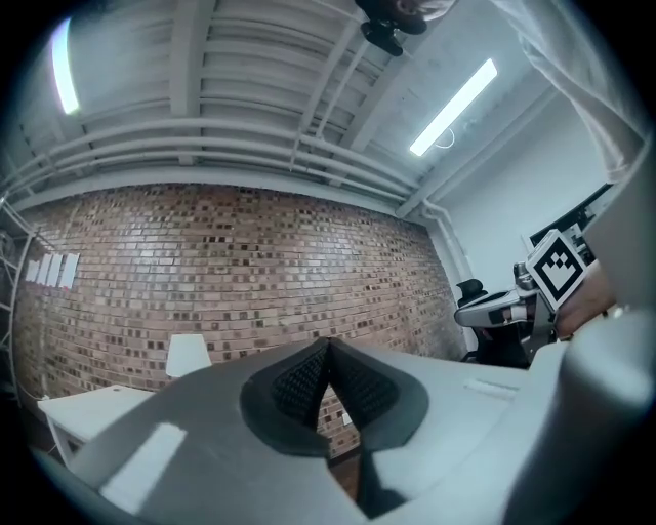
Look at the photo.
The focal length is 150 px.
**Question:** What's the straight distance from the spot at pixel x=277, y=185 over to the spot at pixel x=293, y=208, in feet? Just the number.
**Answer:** 1.2

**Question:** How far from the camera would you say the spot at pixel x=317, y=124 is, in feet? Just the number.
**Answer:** 4.5

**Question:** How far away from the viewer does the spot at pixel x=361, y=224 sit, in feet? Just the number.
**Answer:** 5.8

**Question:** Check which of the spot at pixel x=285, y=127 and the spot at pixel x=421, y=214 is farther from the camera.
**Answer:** spot at pixel x=421, y=214

